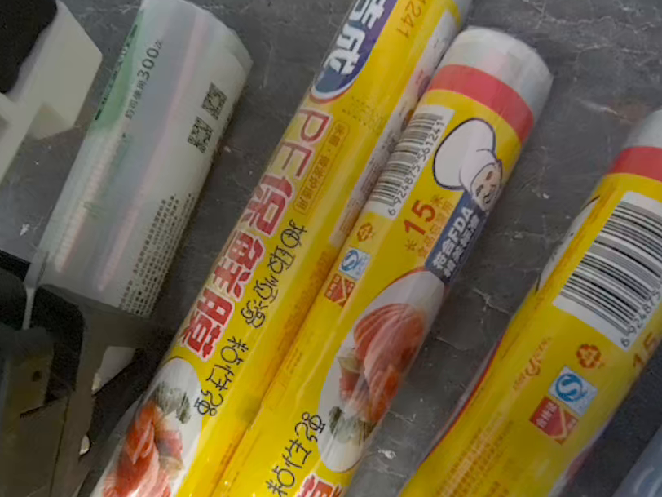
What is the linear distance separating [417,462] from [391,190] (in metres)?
0.10

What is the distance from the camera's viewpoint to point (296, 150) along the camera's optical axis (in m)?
0.20

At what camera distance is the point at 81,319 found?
154 mm

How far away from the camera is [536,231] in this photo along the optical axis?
8.44 inches

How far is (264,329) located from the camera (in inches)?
7.43

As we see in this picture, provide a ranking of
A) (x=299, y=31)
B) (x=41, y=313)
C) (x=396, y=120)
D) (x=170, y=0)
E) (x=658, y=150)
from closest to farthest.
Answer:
1. (x=41, y=313)
2. (x=658, y=150)
3. (x=396, y=120)
4. (x=170, y=0)
5. (x=299, y=31)

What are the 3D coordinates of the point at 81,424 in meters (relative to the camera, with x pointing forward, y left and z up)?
(0.161, 0.077, -0.051)

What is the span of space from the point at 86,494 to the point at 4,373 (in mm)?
110

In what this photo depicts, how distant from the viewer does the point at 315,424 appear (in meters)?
0.17

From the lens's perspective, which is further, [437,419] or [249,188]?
[249,188]

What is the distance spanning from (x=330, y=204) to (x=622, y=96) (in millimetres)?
121

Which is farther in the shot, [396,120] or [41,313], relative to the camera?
[396,120]

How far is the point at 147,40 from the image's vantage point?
0.22 m

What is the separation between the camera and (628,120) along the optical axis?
0.22 meters

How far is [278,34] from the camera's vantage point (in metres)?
0.26

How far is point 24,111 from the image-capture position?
0.15 metres

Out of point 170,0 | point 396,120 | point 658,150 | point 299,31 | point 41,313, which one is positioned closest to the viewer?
point 41,313

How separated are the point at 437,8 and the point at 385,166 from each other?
5.6 centimetres

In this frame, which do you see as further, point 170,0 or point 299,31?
point 299,31

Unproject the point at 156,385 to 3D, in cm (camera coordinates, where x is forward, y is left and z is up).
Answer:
(18.9, 6.2, -4.6)

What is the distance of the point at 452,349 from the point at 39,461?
0.14m

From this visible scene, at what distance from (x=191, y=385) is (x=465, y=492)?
9.5cm

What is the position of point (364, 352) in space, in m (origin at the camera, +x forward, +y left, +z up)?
(0.178, -0.011, -0.032)
